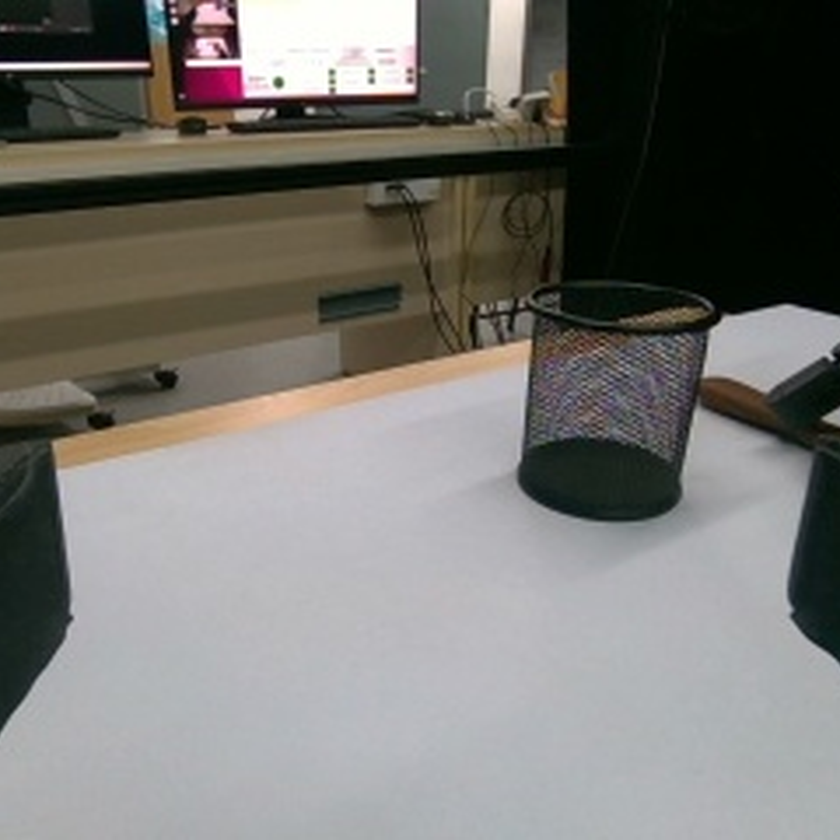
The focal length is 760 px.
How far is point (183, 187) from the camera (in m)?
1.13
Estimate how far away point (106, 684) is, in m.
0.27
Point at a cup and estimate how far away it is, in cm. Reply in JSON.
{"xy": [621, 400], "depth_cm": 34.2}
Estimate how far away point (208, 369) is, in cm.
242.0
